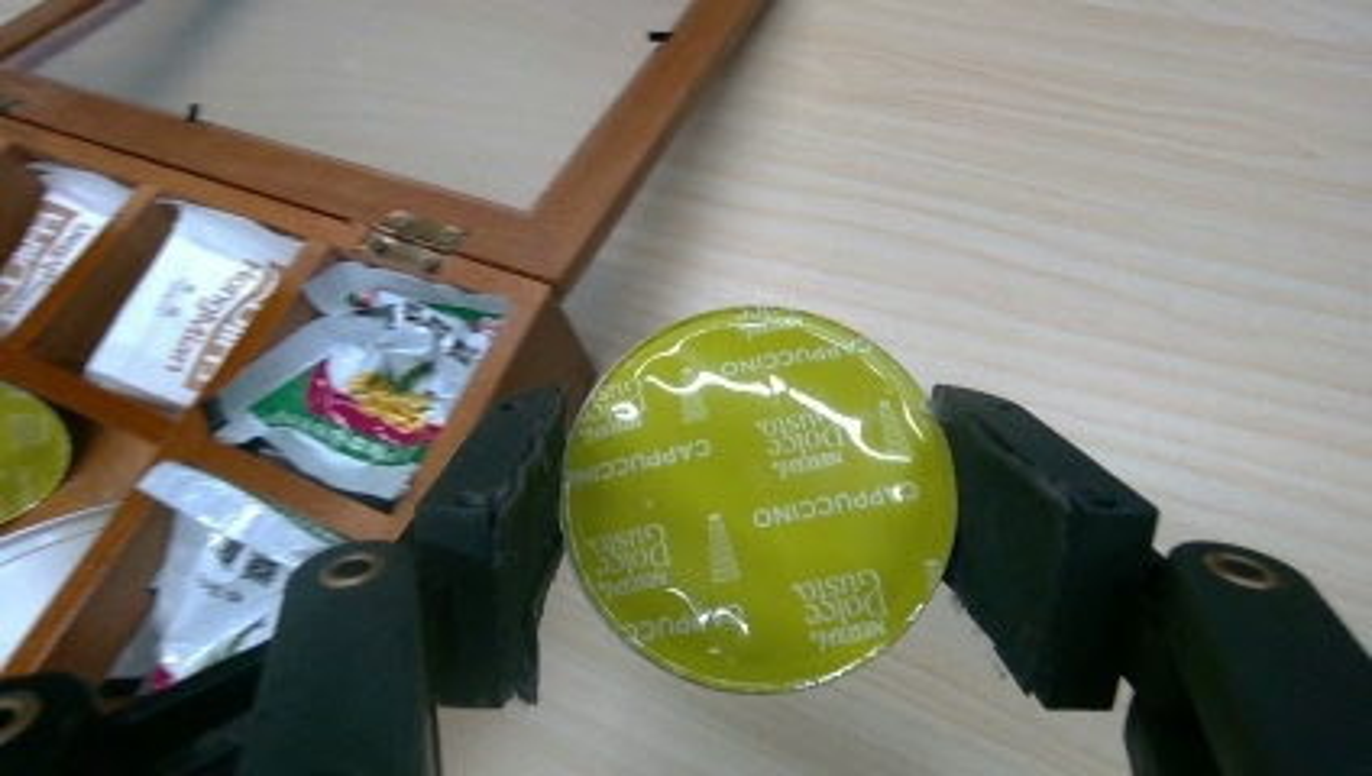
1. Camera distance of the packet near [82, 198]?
It's roughly 21.8 cm from the lens.
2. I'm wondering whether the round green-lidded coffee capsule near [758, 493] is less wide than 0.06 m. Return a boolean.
true
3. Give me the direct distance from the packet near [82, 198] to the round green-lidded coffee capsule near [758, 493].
About 24.7 cm.
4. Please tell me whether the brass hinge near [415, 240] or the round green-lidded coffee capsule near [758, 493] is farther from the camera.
The brass hinge is more distant.
